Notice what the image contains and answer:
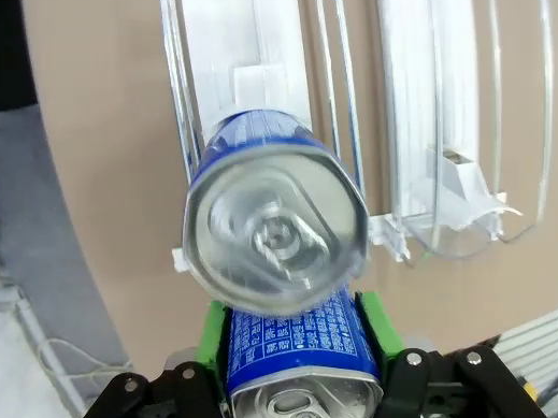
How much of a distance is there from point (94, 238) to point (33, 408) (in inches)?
56.84

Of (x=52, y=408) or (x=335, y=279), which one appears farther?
(x=52, y=408)

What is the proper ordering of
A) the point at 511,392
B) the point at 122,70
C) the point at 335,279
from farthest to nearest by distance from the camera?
the point at 122,70
the point at 335,279
the point at 511,392

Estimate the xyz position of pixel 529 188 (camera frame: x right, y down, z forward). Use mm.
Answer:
(201, -17, 268)

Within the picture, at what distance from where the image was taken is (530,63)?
23.0 centimetres

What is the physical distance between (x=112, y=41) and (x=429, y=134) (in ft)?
0.674

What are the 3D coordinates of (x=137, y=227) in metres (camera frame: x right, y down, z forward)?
(-0.094, 0.012, 0.245)

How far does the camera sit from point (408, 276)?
0.283 metres

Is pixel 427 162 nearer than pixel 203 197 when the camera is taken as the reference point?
No

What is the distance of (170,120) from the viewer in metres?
0.222

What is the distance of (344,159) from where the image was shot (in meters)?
0.241

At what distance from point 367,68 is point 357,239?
0.496 ft

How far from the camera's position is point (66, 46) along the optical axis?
198 mm

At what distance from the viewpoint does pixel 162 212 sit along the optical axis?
0.243m

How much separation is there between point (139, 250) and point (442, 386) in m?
0.213

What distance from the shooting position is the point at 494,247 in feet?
0.931

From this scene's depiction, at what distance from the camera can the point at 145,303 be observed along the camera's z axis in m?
0.266

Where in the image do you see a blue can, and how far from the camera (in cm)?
(301,355), 9.9 cm
